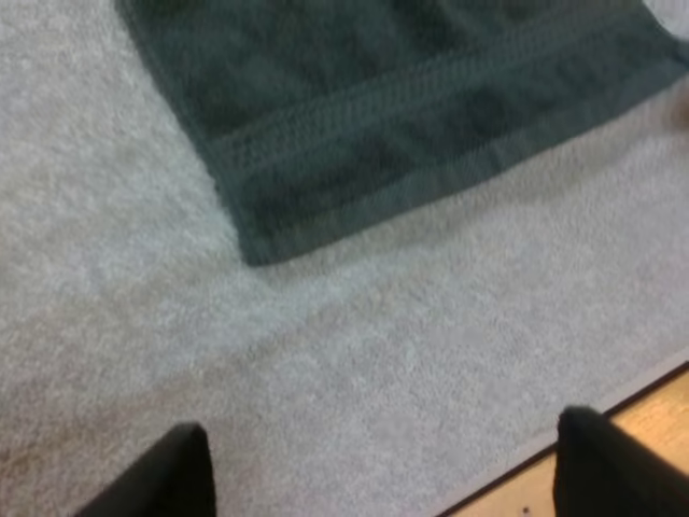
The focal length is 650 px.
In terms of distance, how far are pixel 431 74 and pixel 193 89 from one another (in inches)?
4.53

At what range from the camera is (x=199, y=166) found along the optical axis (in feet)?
0.935

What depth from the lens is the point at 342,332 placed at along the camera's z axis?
0.940ft

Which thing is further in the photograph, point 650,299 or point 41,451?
point 650,299

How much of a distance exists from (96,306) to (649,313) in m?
0.255

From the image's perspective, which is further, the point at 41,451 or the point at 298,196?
the point at 298,196

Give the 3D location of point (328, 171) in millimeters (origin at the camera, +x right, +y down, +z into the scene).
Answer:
(-14, -45, 300)

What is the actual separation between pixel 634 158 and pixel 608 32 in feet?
0.238

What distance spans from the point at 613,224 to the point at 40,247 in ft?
0.861

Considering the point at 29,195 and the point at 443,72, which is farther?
the point at 443,72

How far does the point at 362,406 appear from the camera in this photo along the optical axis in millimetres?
279

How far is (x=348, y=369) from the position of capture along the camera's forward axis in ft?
0.926

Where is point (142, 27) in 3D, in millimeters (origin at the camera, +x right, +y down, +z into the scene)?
(-92, -103, 281)

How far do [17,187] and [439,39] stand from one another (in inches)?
8.09

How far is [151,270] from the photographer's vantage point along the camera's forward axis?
0.886 feet

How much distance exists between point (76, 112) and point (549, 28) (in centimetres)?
23.6

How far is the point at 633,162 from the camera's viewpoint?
13.45 inches

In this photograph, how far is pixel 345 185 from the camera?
0.300 m

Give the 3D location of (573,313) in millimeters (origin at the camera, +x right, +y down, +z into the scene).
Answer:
(103, 21, 315)

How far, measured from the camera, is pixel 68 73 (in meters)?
0.271

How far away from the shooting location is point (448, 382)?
293 millimetres
